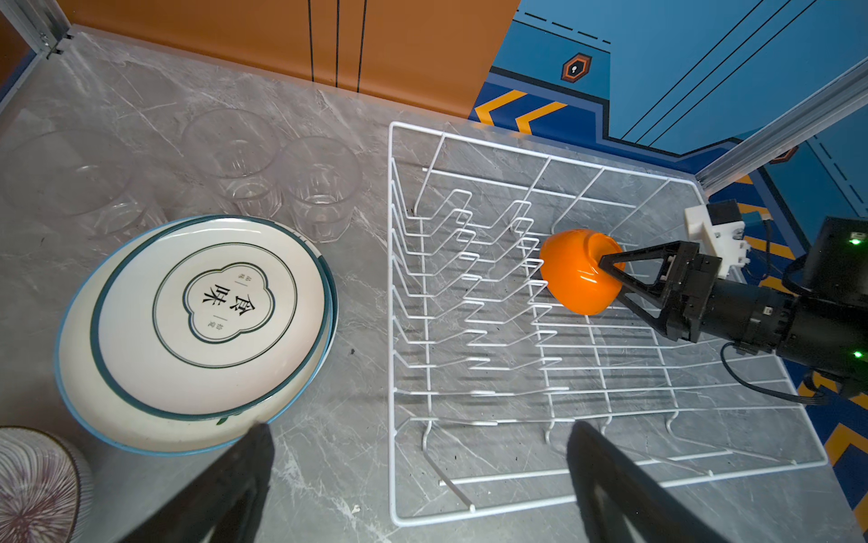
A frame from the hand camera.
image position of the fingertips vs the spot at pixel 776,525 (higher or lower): Higher
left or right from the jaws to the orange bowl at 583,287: Right
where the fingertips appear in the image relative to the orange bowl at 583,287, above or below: Below
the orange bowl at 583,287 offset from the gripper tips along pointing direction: 25.8cm
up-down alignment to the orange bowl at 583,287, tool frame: Down 10.1cm
